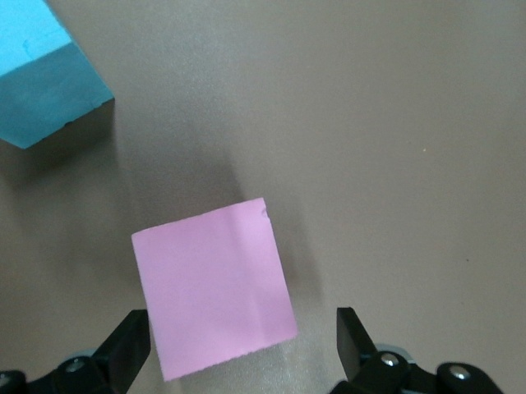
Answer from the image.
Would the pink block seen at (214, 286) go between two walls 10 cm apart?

yes

